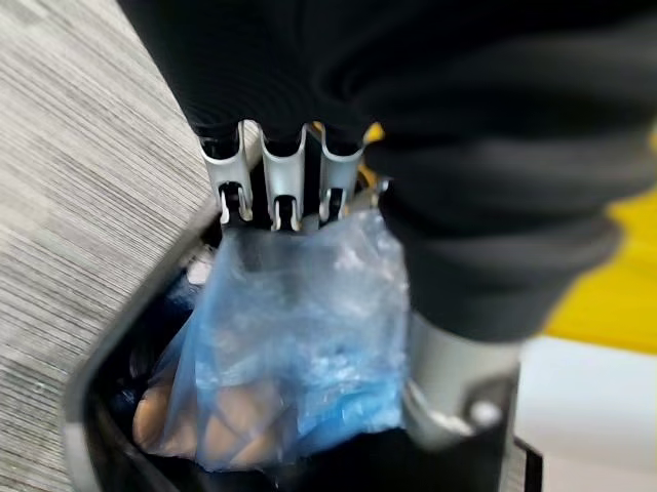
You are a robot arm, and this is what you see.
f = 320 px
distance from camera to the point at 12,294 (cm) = 41.7
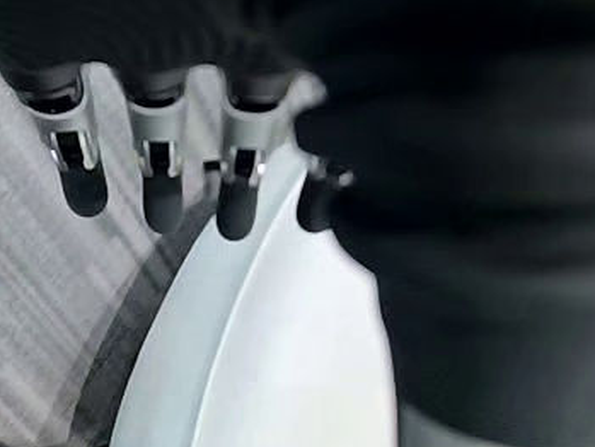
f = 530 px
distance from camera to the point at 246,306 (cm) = 56.5
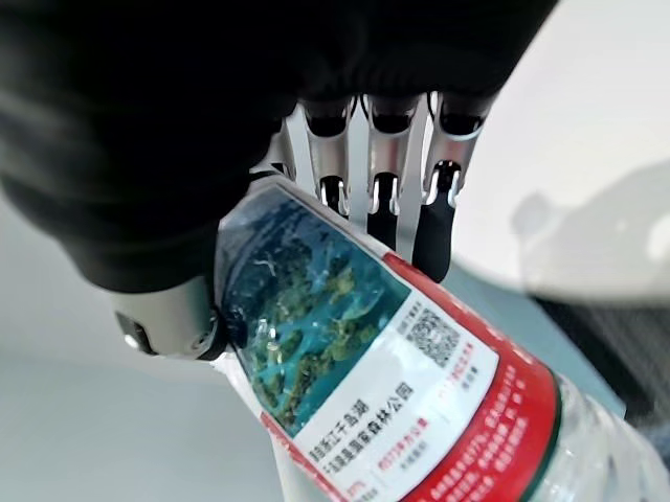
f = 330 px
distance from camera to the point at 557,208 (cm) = 26.2
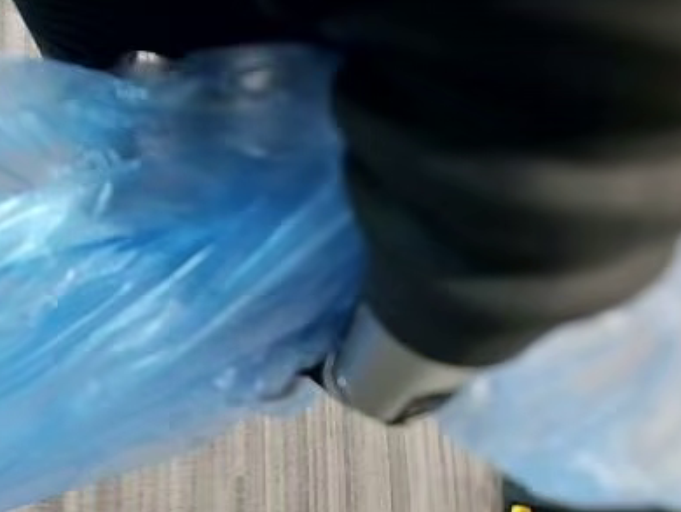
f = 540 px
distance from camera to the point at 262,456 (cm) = 78.0
